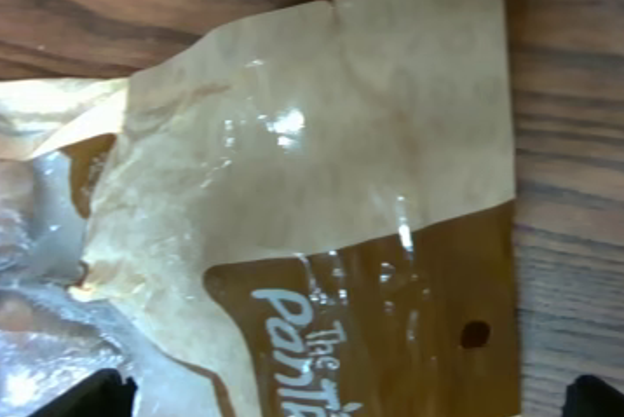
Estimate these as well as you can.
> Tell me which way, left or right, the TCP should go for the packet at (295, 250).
Left, I think.
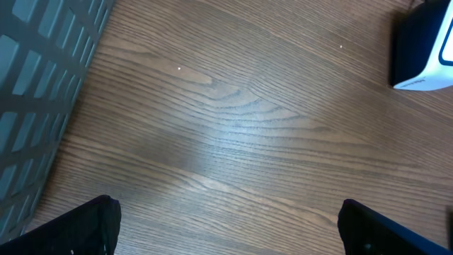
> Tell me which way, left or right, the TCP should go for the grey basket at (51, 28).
Left, I think.
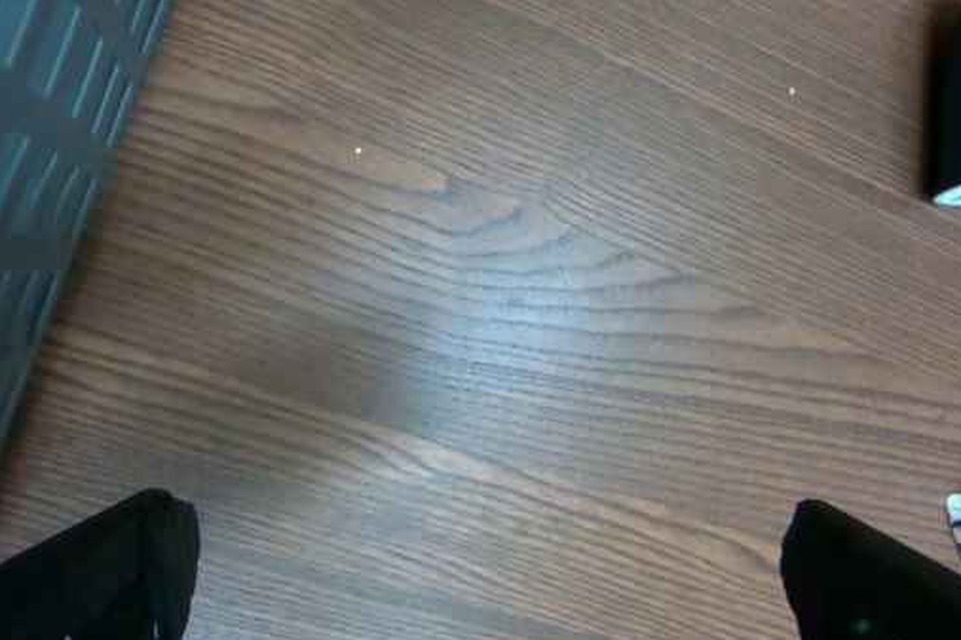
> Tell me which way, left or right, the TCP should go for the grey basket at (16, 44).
Left, I think.
